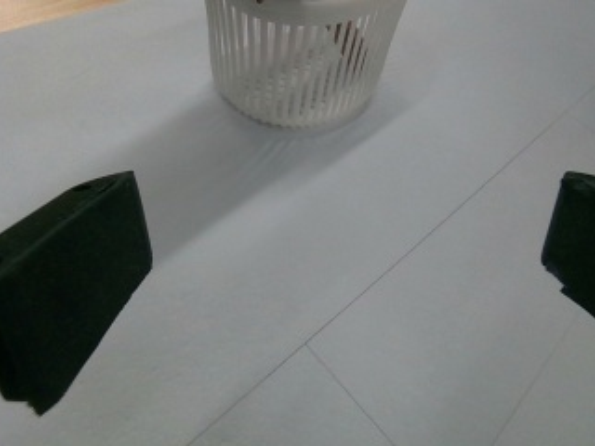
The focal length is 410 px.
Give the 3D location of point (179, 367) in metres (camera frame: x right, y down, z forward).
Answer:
(-0.054, 0.066, 0.187)

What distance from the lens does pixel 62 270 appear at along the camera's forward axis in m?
0.066

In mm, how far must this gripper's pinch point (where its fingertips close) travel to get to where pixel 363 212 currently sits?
144

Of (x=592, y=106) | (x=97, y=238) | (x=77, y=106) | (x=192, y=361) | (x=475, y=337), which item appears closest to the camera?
(x=97, y=238)

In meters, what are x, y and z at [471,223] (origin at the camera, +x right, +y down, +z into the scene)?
(0.112, 0.001, 0.254)

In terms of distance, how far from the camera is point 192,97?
0.931ft

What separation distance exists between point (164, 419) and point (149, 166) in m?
0.142

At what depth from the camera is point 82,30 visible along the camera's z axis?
1.010 ft

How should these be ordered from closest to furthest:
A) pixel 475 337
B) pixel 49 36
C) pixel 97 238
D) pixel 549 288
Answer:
1. pixel 97 238
2. pixel 475 337
3. pixel 549 288
4. pixel 49 36

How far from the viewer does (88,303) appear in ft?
0.235

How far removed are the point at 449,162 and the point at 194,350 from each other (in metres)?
0.207

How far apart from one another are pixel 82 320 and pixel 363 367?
15.4cm

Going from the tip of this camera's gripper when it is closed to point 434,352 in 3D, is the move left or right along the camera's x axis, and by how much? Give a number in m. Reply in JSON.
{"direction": "right", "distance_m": 0.061}

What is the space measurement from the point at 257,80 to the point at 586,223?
20.7cm

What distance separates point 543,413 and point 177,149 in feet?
0.824

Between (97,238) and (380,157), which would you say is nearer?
(97,238)

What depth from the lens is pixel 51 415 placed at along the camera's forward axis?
6.70 inches

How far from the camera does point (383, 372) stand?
196 mm

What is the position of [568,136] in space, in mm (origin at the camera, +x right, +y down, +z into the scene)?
(220, -70, 315)

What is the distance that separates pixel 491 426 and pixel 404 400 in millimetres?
44

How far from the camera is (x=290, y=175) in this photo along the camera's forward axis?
0.257 meters

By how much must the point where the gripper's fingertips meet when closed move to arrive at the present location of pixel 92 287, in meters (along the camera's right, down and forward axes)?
(-0.046, 0.016, -0.035)

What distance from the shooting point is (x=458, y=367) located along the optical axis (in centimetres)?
20.2

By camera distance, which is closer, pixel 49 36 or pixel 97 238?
pixel 97 238

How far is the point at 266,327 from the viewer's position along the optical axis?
0.202 meters

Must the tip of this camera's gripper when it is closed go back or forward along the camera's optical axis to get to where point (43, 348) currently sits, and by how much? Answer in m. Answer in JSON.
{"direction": "back", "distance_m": 0.045}
